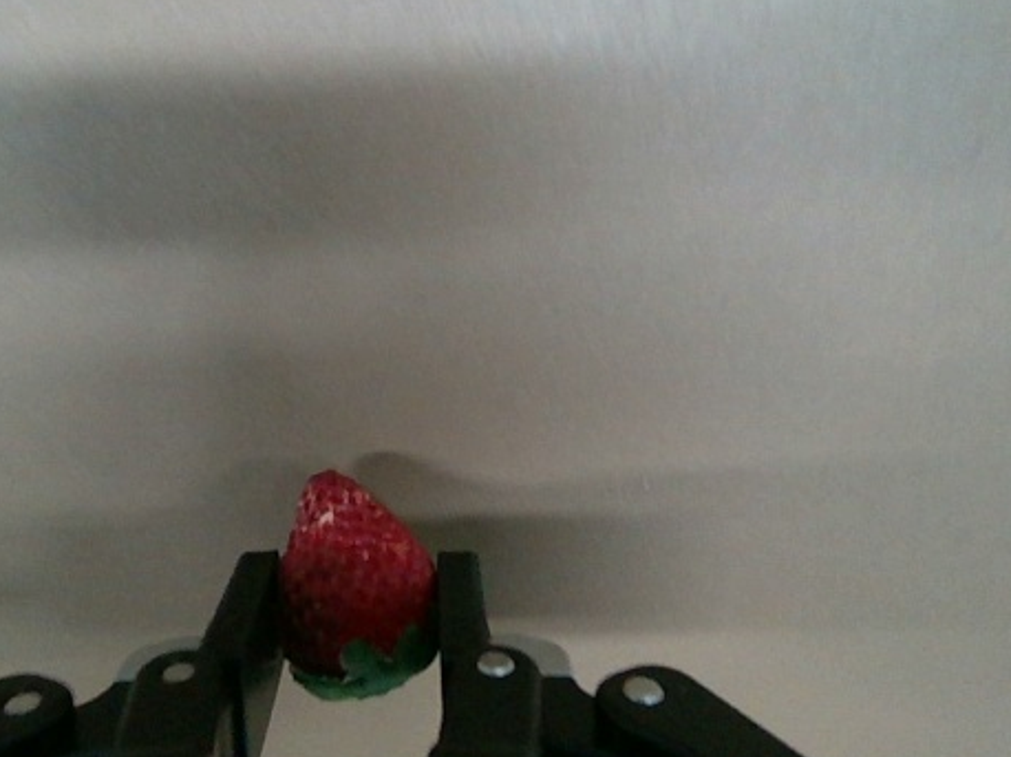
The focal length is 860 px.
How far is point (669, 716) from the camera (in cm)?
10.5
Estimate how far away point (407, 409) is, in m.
0.151
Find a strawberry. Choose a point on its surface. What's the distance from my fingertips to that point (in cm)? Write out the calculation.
Where the fingertips would meet: pixel (359, 605), depth ~ 16.4 cm
Strawberry: pixel (354, 568), depth ~ 14.1 cm
Forward = object depth - fingertip depth = 14.1 - 16.4 = -2.3 cm
Right of the fingertips ~ 0.1 cm
Down from the fingertips ~ -1.4 cm
Distance = sqrt(forward**2 + right**2 + down**2) = sqrt((-2.3)**2 + 0.1**2 + (-1.4)**2) = 2.7 cm
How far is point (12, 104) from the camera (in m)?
0.137
